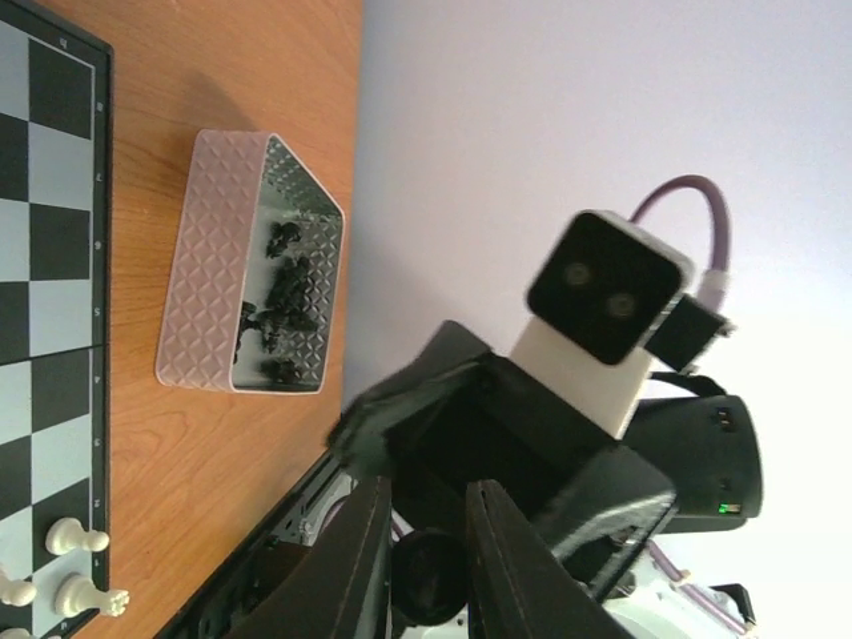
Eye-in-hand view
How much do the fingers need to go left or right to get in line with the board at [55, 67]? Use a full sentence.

The left-right offset of the board at [55, 67] with respect to the end effector is 6.1 in left.

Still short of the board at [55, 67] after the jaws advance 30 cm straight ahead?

No

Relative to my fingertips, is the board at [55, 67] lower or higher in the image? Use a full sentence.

In the image, the board at [55, 67] appears higher than the fingertips.

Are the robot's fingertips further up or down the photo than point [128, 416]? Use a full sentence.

In the photo, the robot's fingertips appear further down.

